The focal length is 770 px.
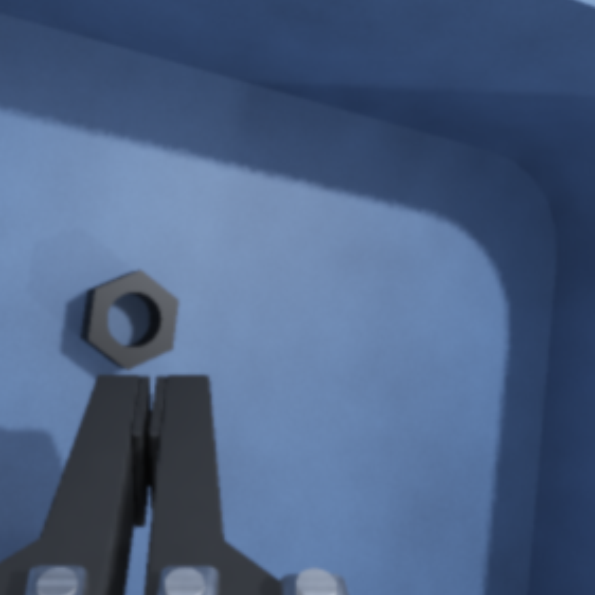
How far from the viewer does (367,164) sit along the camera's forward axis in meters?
0.206

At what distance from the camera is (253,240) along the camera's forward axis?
0.629 ft

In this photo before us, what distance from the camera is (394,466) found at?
0.208 metres

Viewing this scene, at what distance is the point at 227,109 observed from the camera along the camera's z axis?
18.9 cm

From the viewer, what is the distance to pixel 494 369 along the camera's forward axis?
8.77 inches

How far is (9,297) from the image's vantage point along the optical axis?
0.166 m
